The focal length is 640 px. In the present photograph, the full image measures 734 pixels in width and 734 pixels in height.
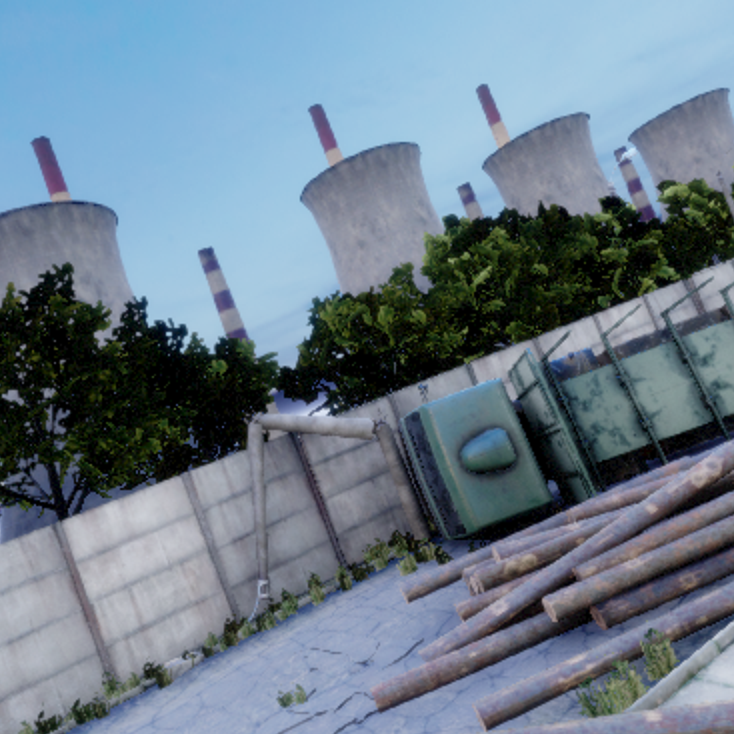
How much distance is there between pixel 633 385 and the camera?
15459mm

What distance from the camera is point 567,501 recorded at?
14723mm

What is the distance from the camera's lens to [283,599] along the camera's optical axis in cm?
1423

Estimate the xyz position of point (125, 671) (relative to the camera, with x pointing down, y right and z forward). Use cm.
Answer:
(646, -517, 1306)

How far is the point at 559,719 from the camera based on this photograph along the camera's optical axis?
23.2 ft

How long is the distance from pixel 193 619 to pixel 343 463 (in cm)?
513

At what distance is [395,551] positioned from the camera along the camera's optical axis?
15742 mm

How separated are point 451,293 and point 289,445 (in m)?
9.65

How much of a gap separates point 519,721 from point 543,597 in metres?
2.15

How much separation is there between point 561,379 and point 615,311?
313 inches

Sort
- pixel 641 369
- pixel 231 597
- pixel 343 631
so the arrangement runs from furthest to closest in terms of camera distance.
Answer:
pixel 641 369, pixel 231 597, pixel 343 631

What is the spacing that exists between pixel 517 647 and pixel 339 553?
774 centimetres

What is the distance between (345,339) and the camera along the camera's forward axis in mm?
19774

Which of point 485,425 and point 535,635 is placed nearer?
point 535,635

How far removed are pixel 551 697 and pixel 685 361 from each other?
10.4m

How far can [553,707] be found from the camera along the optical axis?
7.32 meters

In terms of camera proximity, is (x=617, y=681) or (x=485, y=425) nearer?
(x=617, y=681)

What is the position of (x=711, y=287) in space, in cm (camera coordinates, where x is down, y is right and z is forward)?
(-294, 1271, 2524)

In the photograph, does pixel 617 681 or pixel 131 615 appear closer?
pixel 617 681

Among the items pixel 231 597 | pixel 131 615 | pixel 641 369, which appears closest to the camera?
pixel 131 615

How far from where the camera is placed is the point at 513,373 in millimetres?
15123

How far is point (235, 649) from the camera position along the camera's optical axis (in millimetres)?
13046

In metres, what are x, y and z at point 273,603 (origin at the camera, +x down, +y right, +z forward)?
(5.59, -2.27, 14.85)
